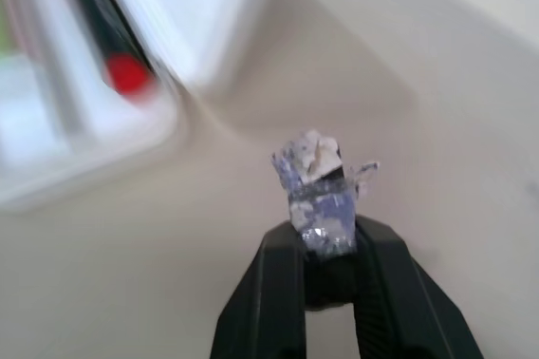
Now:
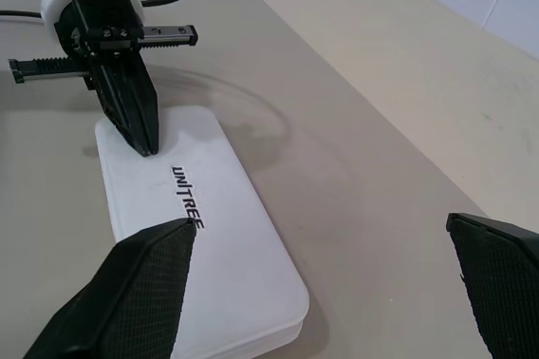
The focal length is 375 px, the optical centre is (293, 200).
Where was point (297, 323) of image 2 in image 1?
[176, 128]
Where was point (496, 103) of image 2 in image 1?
out of view
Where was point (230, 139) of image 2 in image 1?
out of view
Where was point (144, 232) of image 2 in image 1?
on the gripper
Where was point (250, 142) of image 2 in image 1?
out of view
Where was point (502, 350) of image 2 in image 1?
on the gripper
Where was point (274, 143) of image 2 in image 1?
out of view
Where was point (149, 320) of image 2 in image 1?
on the gripper
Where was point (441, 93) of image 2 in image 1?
out of view
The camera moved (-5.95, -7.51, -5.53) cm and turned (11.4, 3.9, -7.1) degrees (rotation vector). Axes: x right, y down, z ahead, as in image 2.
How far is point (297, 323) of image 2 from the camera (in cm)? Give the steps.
Match in image 1: (176, 128)
Lens distortion: small
Corrected for the turn = (176, 128) rotated by (-11.4, -3.9, 7.1) degrees = (156, 187)
Disparity in x = 156 − 297 = -141 px
Pixels from centre = 156 − 293 = -137 px
Depth = (focal length × move right − pixels from centre × move ahead) ÷ disparity = (375 × (-5.95) − (-137) × (-5.53)) ÷ (-141) = (-2231.25 − 757.61) ÷ (-141) = -2988.86 ÷ (-141) = 21.2 cm
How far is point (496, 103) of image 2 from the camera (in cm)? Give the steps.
Match in image 1: out of view, so can't triangulate
Depth ≈ 47.0 cm
